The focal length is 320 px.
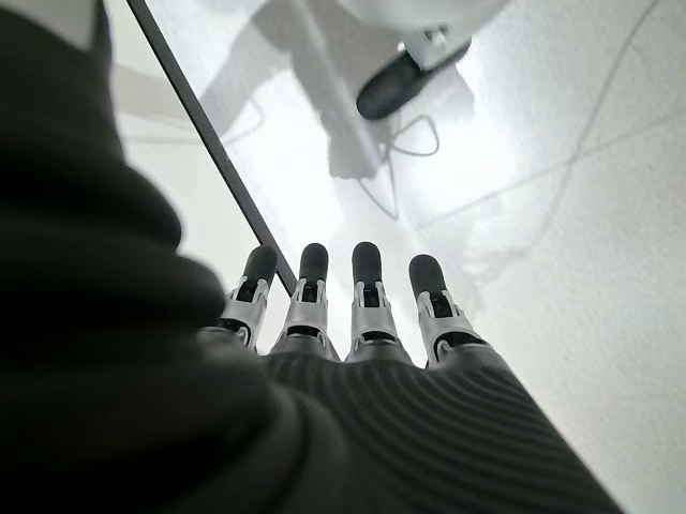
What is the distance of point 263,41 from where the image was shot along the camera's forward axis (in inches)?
21.80

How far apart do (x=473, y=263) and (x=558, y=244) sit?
5.07 inches

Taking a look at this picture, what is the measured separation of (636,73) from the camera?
43.0 centimetres

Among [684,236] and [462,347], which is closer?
[462,347]

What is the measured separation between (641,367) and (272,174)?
72.6cm

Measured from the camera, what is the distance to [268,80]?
0.569 meters

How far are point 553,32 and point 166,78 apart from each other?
1.886 feet

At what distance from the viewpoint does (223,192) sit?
20.56 inches

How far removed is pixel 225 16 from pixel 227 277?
465mm

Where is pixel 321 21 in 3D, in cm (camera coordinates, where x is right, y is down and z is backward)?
(1.0, -38.7, -52.2)

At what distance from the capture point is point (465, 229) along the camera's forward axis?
0.550m

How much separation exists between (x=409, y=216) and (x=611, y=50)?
0.351 meters

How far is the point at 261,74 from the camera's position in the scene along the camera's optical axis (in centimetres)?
57.0

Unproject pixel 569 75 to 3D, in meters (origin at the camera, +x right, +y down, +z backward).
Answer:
(0.365, -0.264, -0.453)

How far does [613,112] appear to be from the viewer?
1.479 ft

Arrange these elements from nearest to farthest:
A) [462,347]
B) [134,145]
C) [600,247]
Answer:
[462,347] → [134,145] → [600,247]

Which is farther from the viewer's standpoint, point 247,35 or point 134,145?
point 247,35

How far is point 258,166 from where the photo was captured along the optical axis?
61.5 cm

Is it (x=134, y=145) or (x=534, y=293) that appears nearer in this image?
(x=134, y=145)

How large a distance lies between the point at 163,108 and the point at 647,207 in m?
0.734

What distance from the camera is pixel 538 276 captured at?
0.539 metres

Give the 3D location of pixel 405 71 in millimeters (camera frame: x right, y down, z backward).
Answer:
(130, -271, -461)

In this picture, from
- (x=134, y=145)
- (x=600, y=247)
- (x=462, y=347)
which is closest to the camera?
(x=462, y=347)
